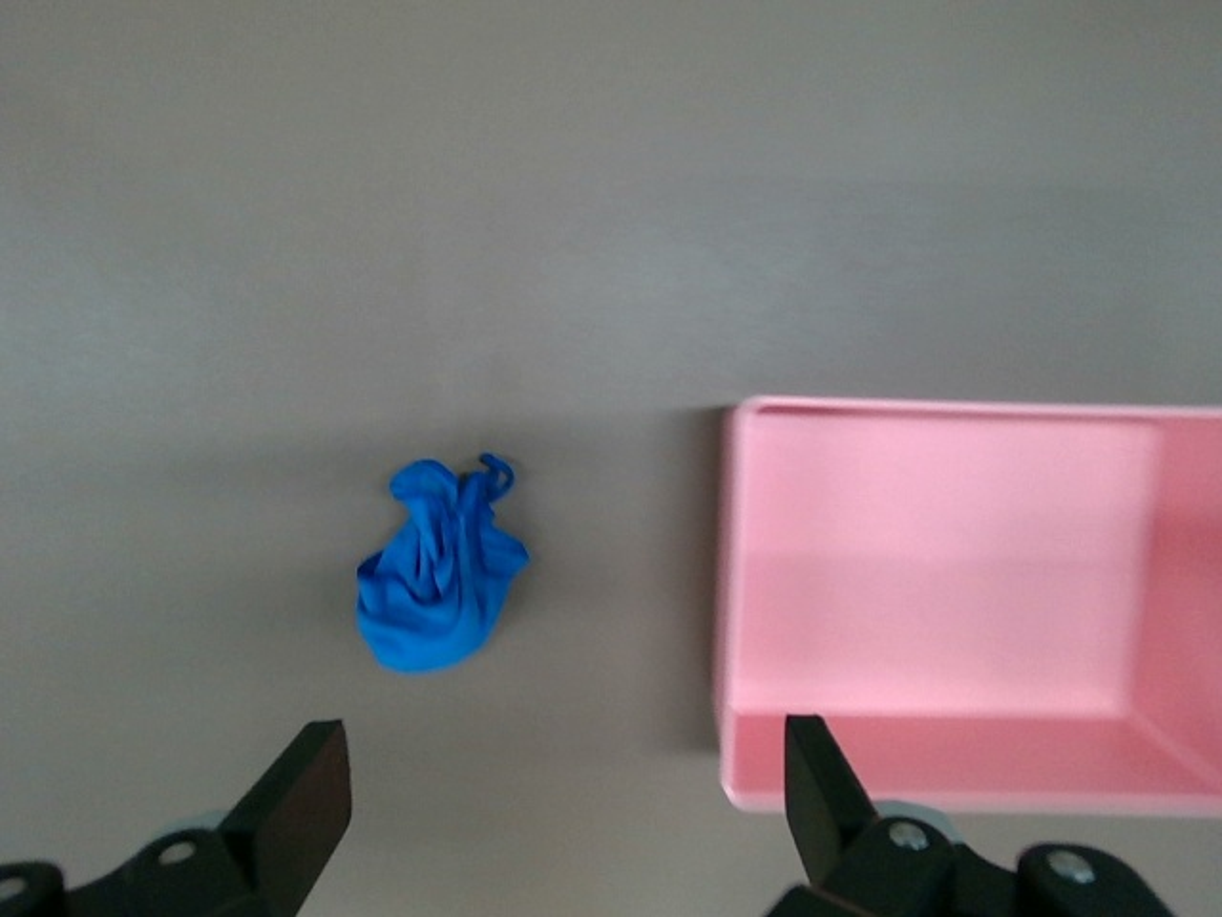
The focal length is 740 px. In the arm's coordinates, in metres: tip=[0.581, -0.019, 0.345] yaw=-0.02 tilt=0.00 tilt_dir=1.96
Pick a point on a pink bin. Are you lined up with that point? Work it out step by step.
Pink bin: pixel (978, 583)
Where the gripper would land: (595, 492)
Gap right in the picture ≈ 0.266 m
Gap up in the picture ≈ -0.069 m
Picture right, in the arm's axes = (cos(yaw), sin(yaw)) = (cos(-0.02), sin(-0.02)) = (1.000, -0.020)
Picture up, in the arm's axes = (-sin(yaw), cos(yaw)) = (0.020, 1.000)
Move = gap right × picture right + gap up × picture up = 0.266 × (1.000, -0.020) + (-0.069) × (0.020, 1.000) = (0.265, -0.074) m
New position = tip + move = (0.581, -0.019) + (0.265, -0.074) = (0.846, -0.093) m
Distance to move = √(0.265² + (-0.074)²) = 0.275 m
Lined up (within 0.02 m)? 0.275 ≥ 0.02, so no
